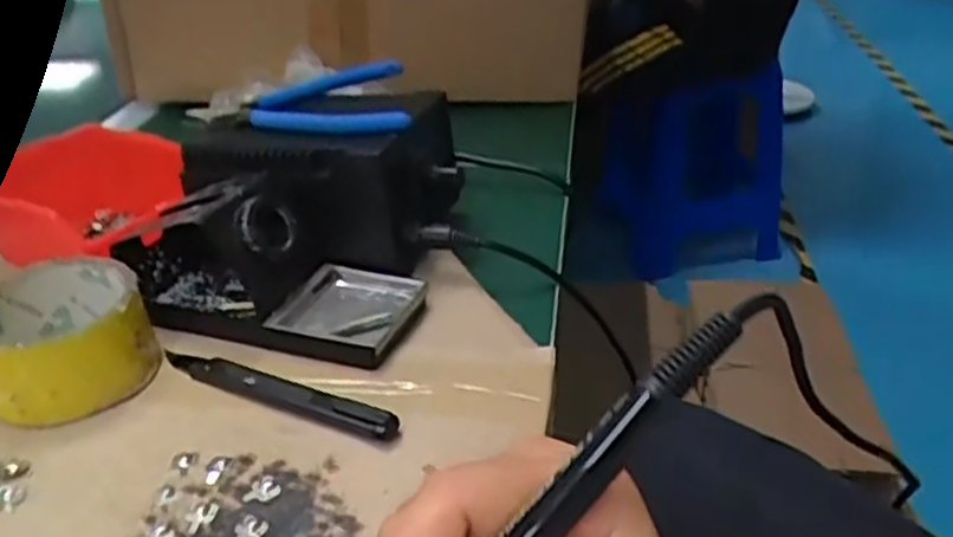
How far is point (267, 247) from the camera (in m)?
0.458
